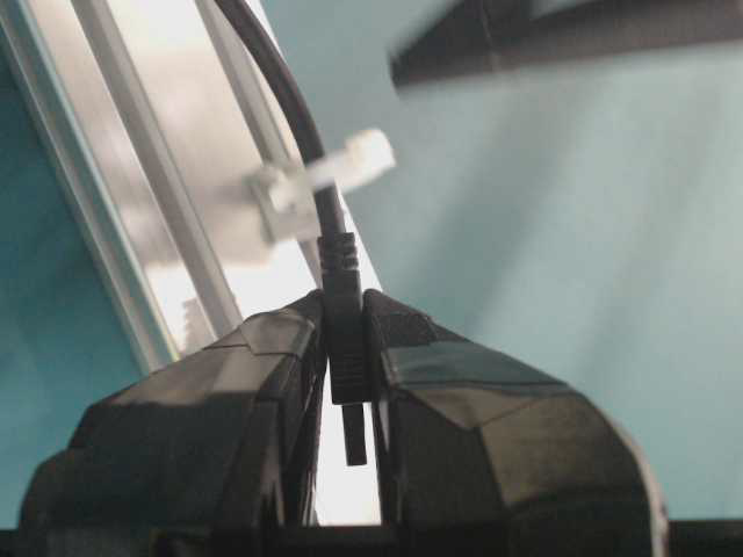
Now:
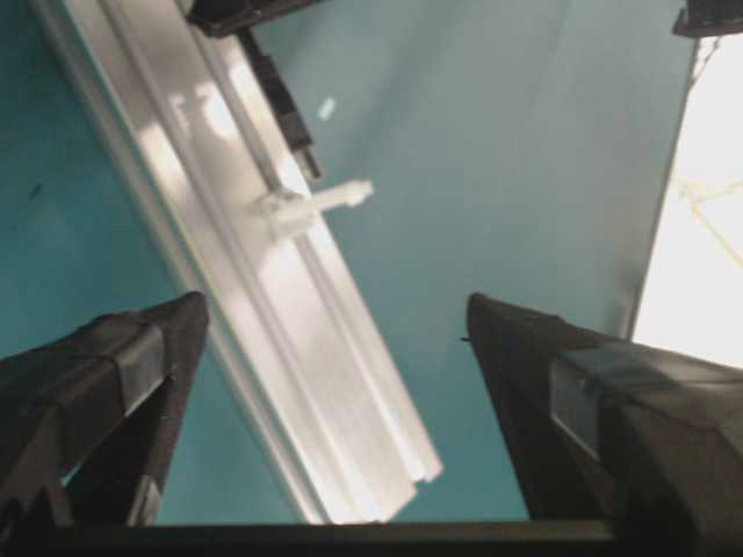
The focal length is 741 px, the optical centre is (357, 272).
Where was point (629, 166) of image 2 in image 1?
out of view
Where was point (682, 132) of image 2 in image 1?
out of view
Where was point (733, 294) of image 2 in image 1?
out of view
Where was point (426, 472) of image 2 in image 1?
out of view
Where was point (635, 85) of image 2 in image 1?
out of view
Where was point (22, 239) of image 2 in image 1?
out of view
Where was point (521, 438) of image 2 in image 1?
on the gripper
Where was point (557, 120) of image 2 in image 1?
out of view
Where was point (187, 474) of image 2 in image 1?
out of view
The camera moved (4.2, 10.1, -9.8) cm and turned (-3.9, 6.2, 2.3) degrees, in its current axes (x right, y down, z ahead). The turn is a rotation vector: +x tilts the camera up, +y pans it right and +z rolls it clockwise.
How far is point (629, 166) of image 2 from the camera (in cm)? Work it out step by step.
Same point in image 1: out of view, so can't triangulate
Estimated depth ~ 49.5 cm
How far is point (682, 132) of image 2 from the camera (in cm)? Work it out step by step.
Same point in image 1: out of view, so can't triangulate
Estimated depth ~ 54.3 cm
